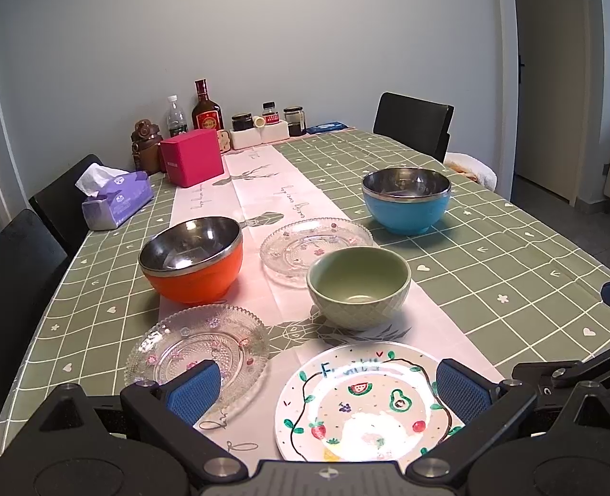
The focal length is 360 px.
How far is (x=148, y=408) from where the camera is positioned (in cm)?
7.9

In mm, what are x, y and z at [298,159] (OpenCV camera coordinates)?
(-18, -231, 917)

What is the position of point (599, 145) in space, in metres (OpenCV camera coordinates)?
(2.021, -0.780, 1.780)

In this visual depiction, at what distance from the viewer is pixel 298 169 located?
841 mm

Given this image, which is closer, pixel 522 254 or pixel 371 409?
pixel 371 409

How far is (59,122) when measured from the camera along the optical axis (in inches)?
39.10

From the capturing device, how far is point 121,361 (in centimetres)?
34.3

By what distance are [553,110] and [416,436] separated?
2.81 metres

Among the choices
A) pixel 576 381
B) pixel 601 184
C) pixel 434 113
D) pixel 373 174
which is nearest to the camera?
pixel 576 381

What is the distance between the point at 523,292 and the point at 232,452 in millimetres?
348

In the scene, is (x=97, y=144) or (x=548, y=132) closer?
(x=97, y=144)

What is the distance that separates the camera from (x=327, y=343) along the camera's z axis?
0.34 meters

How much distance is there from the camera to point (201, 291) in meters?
0.39

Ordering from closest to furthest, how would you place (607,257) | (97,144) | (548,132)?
(97,144) → (607,257) → (548,132)

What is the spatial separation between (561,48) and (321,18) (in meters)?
1.98

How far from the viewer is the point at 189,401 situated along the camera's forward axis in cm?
11.4

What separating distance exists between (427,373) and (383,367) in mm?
38

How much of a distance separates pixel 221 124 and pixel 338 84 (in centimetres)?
44.8

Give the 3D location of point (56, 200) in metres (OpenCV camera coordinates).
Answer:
(-0.580, -0.122, 0.680)

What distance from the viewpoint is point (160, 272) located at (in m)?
0.36

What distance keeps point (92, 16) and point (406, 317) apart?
131.8 cm

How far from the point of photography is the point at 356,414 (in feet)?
0.83

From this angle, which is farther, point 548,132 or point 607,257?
point 548,132
